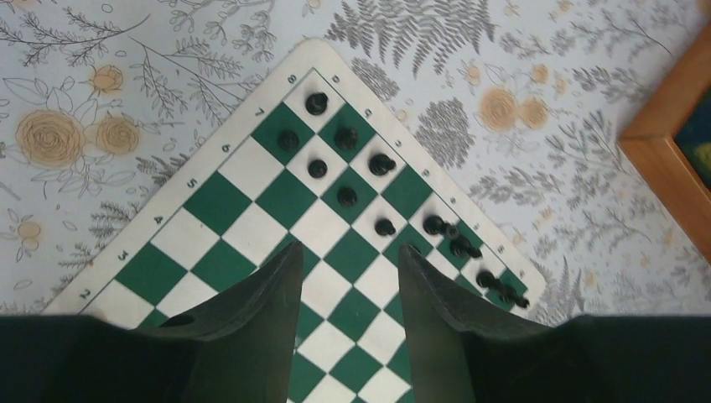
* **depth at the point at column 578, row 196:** 37 centimeters
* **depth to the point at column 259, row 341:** 8 centimeters
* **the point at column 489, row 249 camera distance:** 35 centimeters
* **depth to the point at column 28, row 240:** 25 centimeters
